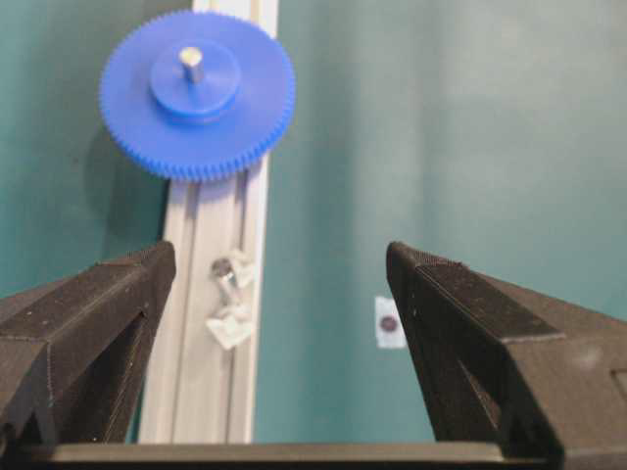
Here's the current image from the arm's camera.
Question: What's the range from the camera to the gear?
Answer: Roughly 364 mm.

